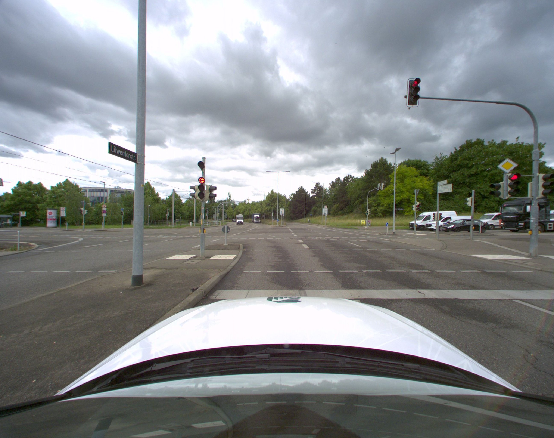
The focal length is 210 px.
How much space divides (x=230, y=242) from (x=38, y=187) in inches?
2929

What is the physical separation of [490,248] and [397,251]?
461 cm

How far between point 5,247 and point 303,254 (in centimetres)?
1738

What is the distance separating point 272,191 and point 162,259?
2237 inches

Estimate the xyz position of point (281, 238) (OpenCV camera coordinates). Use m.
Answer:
(0.04, 1.60, 16.26)

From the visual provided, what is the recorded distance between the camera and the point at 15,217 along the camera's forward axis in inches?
2027

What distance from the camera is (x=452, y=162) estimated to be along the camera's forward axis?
4723 centimetres

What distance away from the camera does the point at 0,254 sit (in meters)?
9.31

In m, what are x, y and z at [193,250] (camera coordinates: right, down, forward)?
(-4.30, 1.57, 10.18)

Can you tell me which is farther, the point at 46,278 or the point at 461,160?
the point at 461,160

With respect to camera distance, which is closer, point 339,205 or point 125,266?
point 125,266

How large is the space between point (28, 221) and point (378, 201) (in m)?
88.3

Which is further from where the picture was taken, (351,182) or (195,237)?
(351,182)

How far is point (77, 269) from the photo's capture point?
254 inches

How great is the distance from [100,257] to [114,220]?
47038 mm

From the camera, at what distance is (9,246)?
1265 cm

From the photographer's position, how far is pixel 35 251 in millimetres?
10604

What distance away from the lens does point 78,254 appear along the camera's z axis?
9.62 metres

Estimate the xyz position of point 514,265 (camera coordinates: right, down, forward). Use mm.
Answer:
(7300, 1475, 6461)

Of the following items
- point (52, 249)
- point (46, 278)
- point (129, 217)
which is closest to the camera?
point (46, 278)

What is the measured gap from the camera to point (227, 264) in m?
6.94

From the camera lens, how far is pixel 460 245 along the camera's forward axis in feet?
36.3

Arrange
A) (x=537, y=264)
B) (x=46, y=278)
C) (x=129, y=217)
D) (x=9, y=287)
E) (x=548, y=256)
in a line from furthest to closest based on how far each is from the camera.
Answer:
1. (x=129, y=217)
2. (x=548, y=256)
3. (x=537, y=264)
4. (x=46, y=278)
5. (x=9, y=287)
